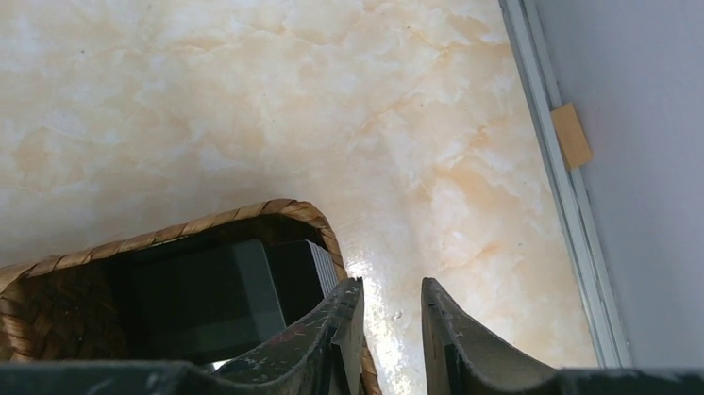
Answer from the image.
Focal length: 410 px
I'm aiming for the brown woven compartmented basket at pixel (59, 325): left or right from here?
Left
